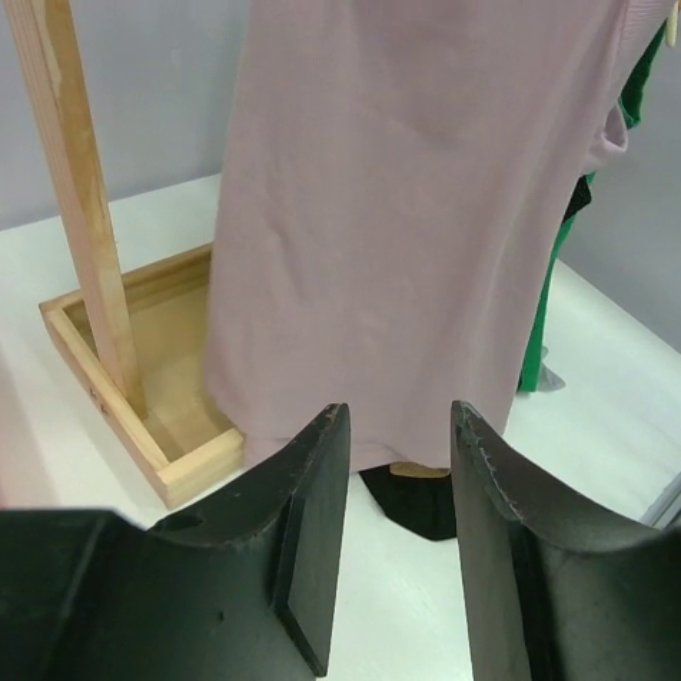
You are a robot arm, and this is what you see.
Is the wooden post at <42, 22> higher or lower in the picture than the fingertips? Higher
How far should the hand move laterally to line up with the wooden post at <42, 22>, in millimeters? 170 millimeters to the left
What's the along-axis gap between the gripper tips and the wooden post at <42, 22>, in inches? Roughly 7.9 inches
